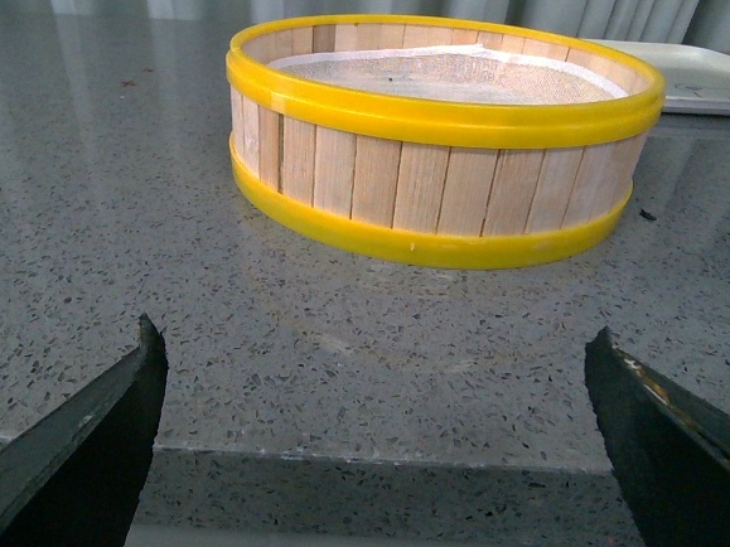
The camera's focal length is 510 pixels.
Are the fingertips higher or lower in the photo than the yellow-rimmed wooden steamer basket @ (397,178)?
In the photo, the fingertips appear lower than the yellow-rimmed wooden steamer basket @ (397,178).
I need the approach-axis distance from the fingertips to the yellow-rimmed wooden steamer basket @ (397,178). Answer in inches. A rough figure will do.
About 4 in.
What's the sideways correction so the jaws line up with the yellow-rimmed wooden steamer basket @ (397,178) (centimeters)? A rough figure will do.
Something like 2 cm to the right.
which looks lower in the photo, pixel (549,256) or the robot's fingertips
In the photo, the robot's fingertips appear lower than pixel (549,256).
